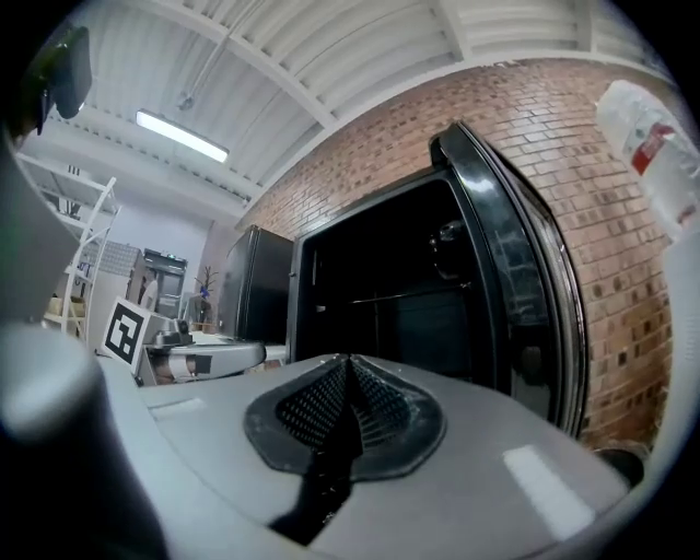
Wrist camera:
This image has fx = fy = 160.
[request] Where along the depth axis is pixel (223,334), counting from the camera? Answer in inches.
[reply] About 22.0 in.
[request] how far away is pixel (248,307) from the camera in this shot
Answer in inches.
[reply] About 21.1 in.
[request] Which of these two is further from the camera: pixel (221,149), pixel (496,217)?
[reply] Pixel (221,149).
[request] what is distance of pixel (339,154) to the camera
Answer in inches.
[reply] About 42.2 in.
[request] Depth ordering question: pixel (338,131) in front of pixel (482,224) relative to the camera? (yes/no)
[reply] No.
